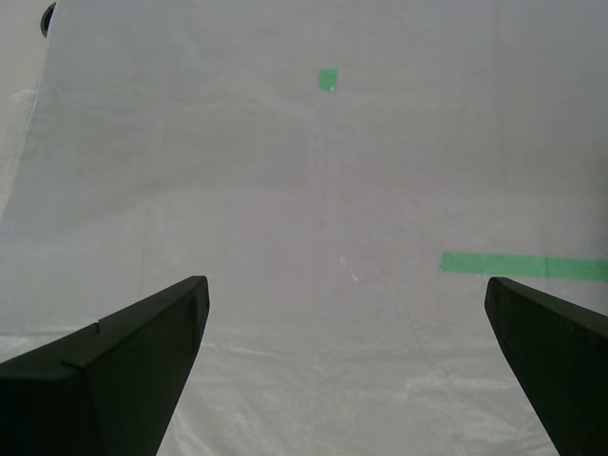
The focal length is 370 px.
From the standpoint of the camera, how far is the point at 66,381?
0.178 feet

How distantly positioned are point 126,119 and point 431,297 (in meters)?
0.364

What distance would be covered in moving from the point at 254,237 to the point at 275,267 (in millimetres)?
36

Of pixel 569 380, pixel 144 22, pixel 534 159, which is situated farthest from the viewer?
pixel 144 22

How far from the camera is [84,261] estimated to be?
365 millimetres

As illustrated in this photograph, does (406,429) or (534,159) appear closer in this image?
(406,429)

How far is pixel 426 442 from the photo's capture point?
0.997 ft

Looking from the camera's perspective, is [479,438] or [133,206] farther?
[133,206]

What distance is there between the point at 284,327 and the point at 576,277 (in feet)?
0.866

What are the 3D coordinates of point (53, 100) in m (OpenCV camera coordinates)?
(-0.289, -0.147, 0.413)

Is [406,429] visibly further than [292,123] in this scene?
No

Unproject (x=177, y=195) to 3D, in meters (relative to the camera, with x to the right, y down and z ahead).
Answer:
(-0.135, -0.036, 0.373)

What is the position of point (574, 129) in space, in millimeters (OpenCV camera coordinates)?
(257, -99, 361)

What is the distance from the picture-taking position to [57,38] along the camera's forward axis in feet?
1.425

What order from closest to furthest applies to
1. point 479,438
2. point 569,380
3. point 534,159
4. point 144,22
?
point 569,380, point 479,438, point 534,159, point 144,22

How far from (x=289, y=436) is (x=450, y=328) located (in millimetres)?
166

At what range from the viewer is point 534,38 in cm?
38.9

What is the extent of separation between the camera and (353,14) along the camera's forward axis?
1.360 feet

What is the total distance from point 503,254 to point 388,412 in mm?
174

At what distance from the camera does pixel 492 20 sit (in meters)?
0.398

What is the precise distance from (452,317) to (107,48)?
473 mm

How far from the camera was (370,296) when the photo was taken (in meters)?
0.335

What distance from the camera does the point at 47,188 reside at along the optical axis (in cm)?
38.7
